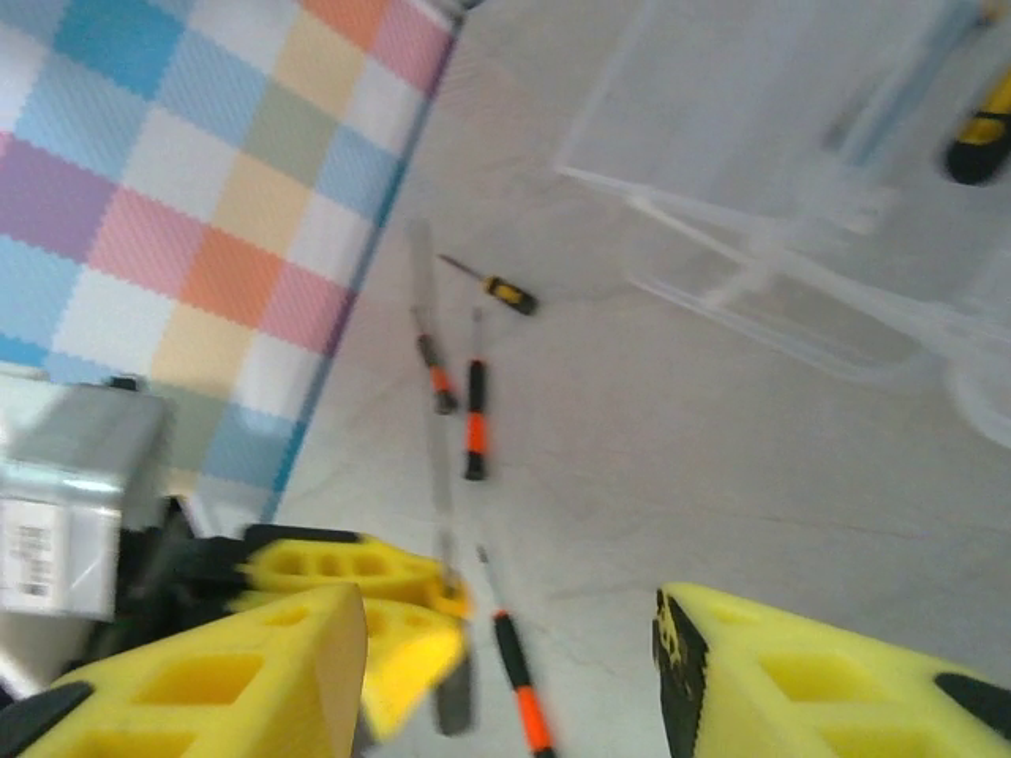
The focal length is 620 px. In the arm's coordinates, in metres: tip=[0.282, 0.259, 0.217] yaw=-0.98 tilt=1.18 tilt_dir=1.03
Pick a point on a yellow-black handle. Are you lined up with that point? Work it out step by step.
Yellow-black handle: at (507, 292)
Spot straight below the gripper: (929, 684)
Offset right in the image ≈ -0.186 m
Offset up in the image ≈ 0.272 m
Image right, in the arm's axes = (cos(yaw), sin(yaw)) = (cos(-0.98), sin(-0.98)) = (0.557, -0.830)
Image up, in the arm's axes = (-sin(yaw), cos(yaw)) = (0.830, 0.557)
Move = offset right × image right + offset up × image up = -0.186 × (0.557, -0.830) + 0.272 × (0.830, 0.557) = (0.122, 0.306) m
Goal = tip + move = (0.282, 0.259) + (0.122, 0.306) = (0.404, 0.565) m
Length of the move = √(0.122² + 0.306²) = 0.329 m
Lined up (within 0.02 m)? 0.329 ≥ 0.02, so no
